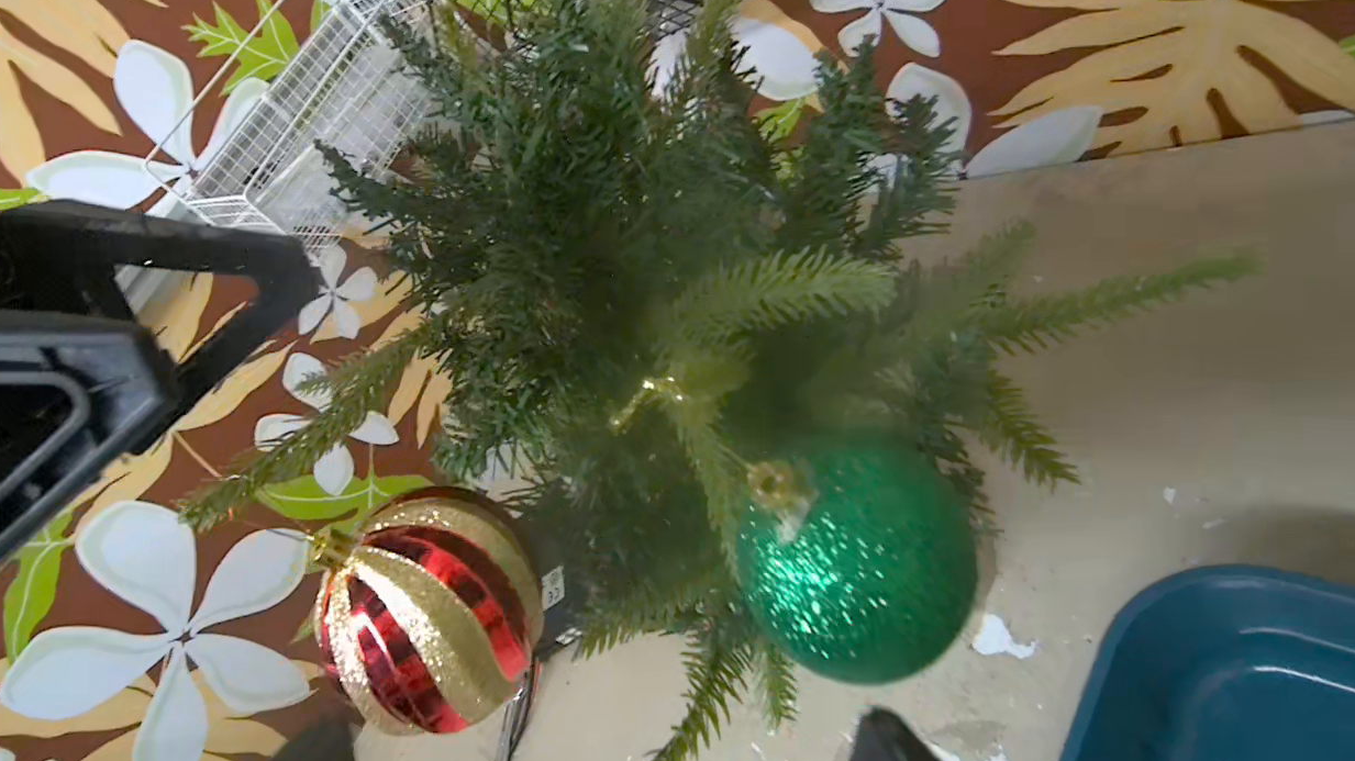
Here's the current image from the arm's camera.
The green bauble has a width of 5.4 centimetres.
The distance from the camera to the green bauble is 16.7 centimetres.
